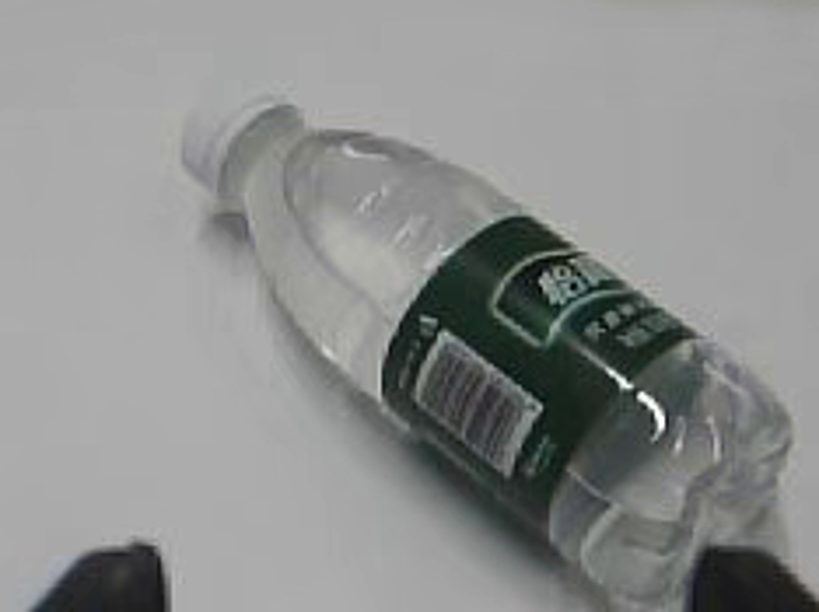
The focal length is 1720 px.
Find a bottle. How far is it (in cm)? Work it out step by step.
Pixel: (488, 340)
Endpoints: (407, 431), (564, 239)
Size in pixels = sqrt((564 - 407)^2 + (431 - 239)^2) = 248 px
Actual size ≈ 5.8 cm
Depth = focal length * actual size / size in pixels = 1720 * 5.8 / 248 = 40.2 cm
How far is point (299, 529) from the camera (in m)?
0.41
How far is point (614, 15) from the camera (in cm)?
53.5
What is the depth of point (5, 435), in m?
0.43
